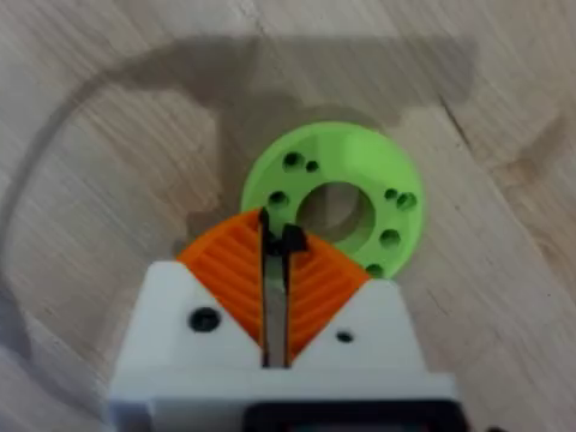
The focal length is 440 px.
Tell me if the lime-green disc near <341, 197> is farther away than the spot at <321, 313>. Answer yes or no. Yes.
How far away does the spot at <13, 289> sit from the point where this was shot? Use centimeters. I'd say 21.5 centimeters.
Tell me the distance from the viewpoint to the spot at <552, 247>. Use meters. It's about 0.248 meters away.
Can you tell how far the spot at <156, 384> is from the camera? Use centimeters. 10.7 centimeters from the camera.
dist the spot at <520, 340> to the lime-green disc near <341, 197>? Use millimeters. About 143 millimeters apart.
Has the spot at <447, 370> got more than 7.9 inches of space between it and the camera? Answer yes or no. Yes.
